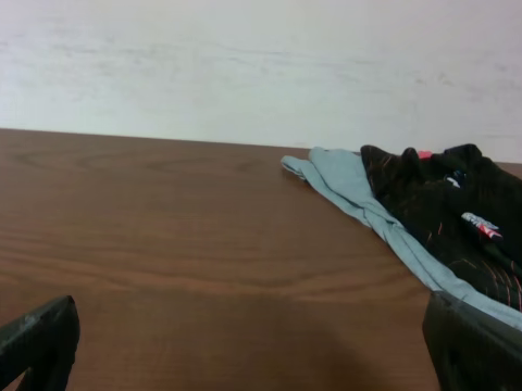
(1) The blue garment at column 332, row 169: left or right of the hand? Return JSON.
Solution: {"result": "right"}
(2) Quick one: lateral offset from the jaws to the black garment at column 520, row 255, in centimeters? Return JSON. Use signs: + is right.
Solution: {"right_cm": 27.0}
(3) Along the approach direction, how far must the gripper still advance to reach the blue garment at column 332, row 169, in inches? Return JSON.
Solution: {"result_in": 15.9}
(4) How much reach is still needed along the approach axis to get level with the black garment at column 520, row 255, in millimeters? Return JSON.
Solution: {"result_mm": 222}
